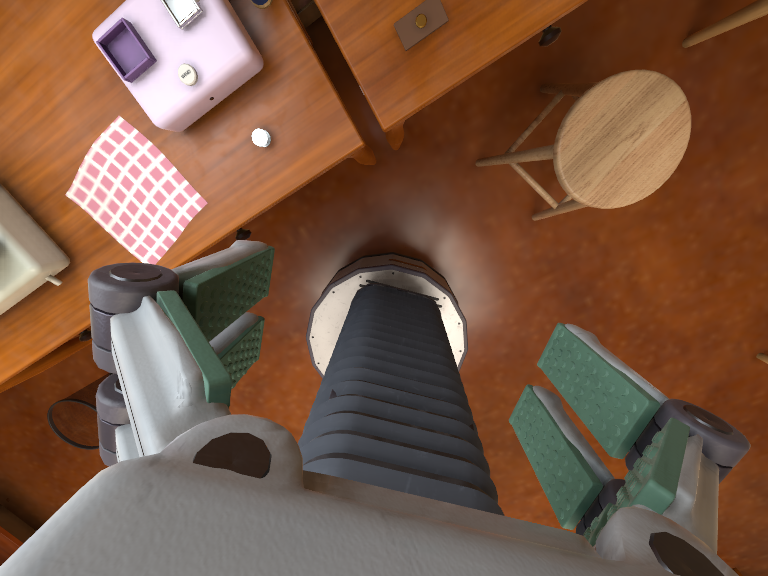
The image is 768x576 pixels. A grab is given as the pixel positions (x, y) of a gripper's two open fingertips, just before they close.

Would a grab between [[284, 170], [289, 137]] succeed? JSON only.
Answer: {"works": false, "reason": "misses"}

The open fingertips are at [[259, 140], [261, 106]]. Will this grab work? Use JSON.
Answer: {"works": false, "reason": "finger_hits_object"}

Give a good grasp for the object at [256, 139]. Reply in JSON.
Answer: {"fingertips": [[260, 154], [264, 122]]}

